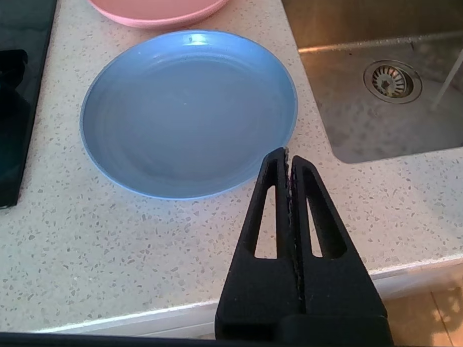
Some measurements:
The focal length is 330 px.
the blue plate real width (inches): 7.5
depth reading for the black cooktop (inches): 14.9
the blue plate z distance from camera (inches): 12.7
